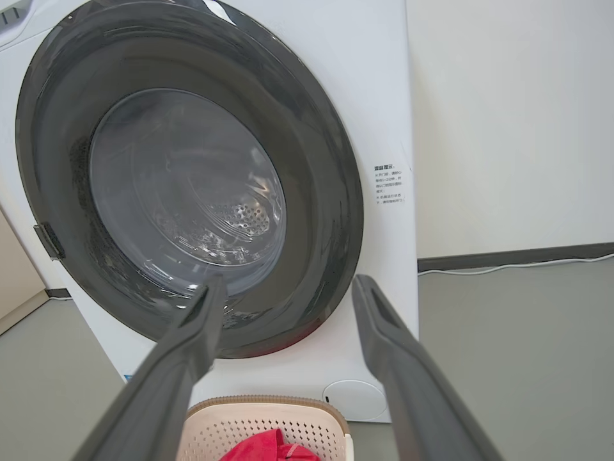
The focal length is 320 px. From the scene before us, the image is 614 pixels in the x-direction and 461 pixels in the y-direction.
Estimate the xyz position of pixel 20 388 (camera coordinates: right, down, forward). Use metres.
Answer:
(-0.791, 0.440, 0.779)

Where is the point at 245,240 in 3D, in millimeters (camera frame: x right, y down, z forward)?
(-88, 15, 438)

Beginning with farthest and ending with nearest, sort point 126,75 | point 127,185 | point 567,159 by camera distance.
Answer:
point 567,159
point 127,185
point 126,75

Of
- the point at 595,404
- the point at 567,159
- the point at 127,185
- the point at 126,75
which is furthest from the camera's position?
the point at 567,159

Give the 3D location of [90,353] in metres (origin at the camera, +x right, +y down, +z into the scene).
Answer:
(-0.635, 0.361, 0.861)

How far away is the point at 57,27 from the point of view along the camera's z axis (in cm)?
28.8

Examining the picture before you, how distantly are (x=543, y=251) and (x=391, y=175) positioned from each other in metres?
0.689

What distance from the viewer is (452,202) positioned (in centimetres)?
78.0

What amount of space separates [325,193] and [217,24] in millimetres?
185

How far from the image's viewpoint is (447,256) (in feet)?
2.804

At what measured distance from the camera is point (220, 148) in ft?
1.236

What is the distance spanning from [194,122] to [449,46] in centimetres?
54.8

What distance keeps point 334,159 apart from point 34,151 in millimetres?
392

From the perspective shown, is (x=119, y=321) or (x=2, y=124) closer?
(x=2, y=124)

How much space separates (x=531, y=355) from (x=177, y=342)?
764 mm

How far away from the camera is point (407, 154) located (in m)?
0.339

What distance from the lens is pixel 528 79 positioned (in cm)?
63.6

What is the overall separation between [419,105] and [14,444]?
1187mm

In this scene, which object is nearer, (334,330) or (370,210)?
(370,210)

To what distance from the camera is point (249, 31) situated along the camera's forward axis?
10.47 inches

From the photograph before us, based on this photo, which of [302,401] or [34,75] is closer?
[34,75]

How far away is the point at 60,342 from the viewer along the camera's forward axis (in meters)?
0.923

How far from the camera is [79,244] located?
1.461 ft
